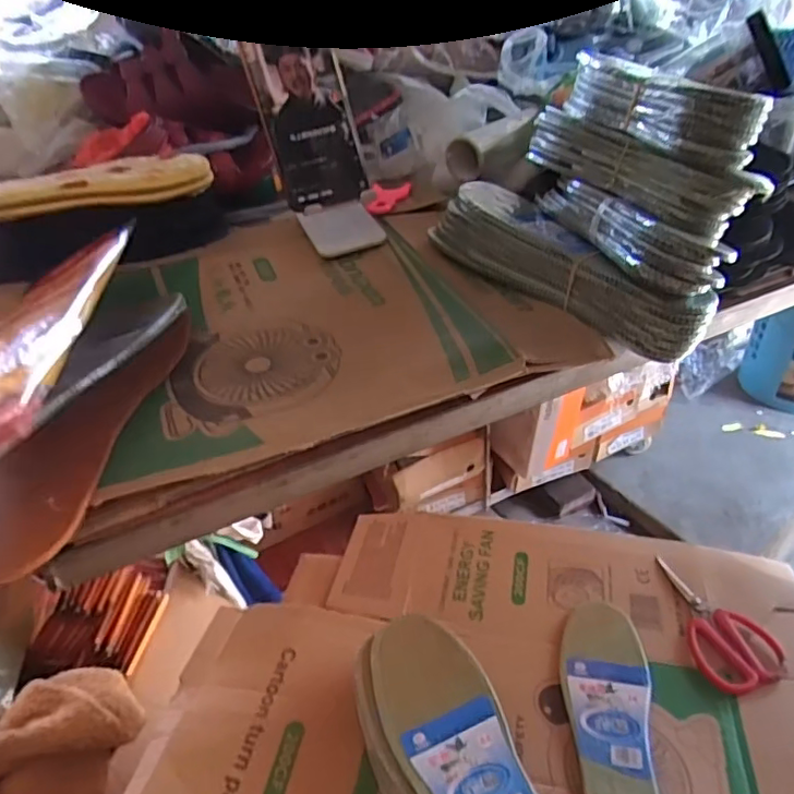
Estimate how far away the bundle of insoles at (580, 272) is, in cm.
51.5
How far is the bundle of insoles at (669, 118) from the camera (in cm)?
48.9
